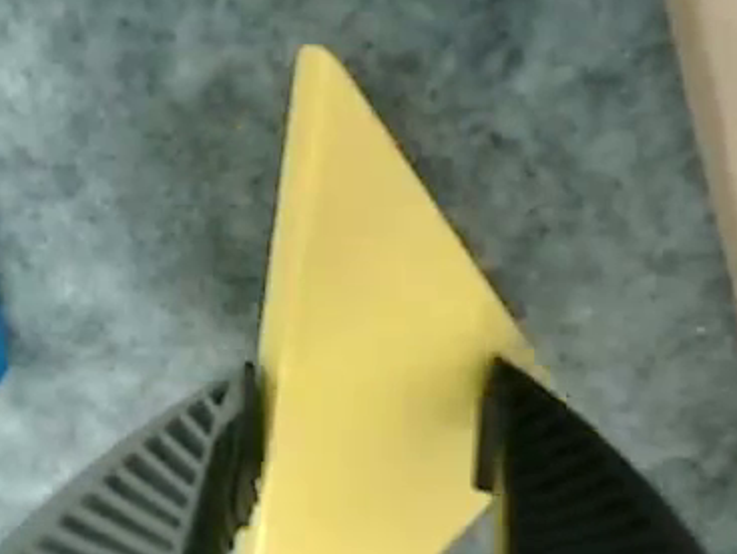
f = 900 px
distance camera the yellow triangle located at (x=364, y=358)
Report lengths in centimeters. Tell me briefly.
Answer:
The camera sees the yellow triangle located at (x=364, y=358) at a depth of 11.3cm.
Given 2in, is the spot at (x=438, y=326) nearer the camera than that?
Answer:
No.
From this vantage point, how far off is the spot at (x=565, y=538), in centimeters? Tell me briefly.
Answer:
From the lens, the spot at (x=565, y=538) is about 9.1cm away.
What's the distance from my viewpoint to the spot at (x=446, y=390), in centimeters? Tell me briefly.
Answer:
The spot at (x=446, y=390) sits 11.8cm from the camera.
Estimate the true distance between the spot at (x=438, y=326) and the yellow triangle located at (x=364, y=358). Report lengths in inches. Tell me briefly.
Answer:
The distance separating the spot at (x=438, y=326) and the yellow triangle located at (x=364, y=358) is roughly 0.4in.
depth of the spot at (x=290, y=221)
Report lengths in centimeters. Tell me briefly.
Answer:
The spot at (x=290, y=221) appears at a camera distance of 10.7cm.
